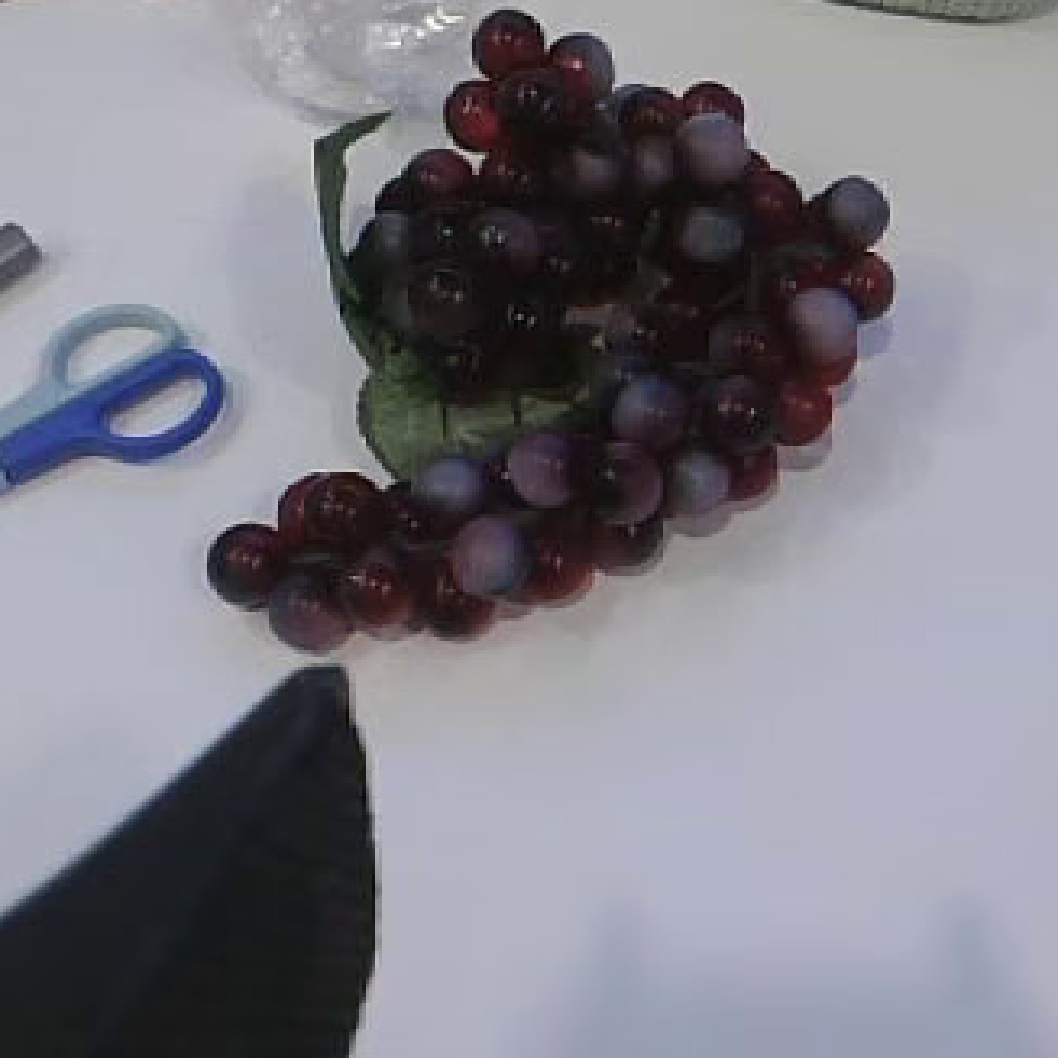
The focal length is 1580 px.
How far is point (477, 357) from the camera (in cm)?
38.2
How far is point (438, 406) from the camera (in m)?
0.39
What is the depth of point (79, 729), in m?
0.35
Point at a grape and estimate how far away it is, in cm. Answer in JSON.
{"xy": [580, 370], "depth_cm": 39.9}
